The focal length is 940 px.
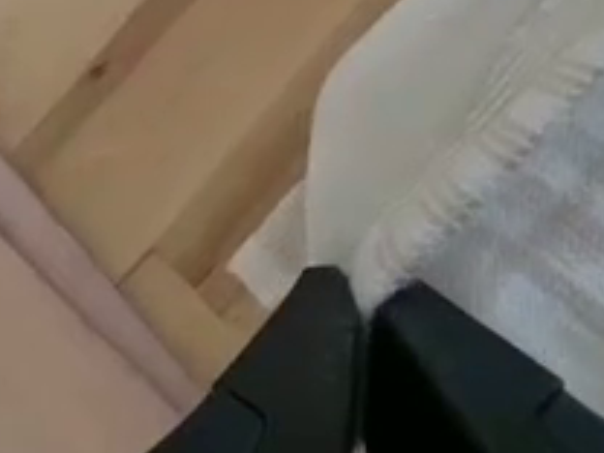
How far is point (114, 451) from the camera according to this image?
0.182m

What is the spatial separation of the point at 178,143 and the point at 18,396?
6.1cm

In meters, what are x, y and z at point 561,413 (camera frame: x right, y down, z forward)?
(0.019, 0.014, 0.072)

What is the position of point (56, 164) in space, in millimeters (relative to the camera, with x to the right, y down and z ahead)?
(-54, -14, 204)

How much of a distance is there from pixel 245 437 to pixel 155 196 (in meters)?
0.130

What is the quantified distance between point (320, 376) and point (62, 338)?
125 mm

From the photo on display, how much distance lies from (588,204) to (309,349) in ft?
0.193

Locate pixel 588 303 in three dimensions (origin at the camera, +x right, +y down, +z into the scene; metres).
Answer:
(0.037, 0.010, 0.128)

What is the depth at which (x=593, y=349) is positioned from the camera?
0.419ft

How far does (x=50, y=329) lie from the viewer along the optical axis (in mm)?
193

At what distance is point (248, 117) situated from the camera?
0.621 ft

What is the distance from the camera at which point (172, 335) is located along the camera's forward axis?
0.184 m

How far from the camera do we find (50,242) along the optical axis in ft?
0.651

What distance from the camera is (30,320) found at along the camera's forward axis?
0.196 meters

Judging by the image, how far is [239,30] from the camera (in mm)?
195

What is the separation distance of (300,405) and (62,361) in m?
0.128

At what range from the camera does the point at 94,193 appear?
0.651ft
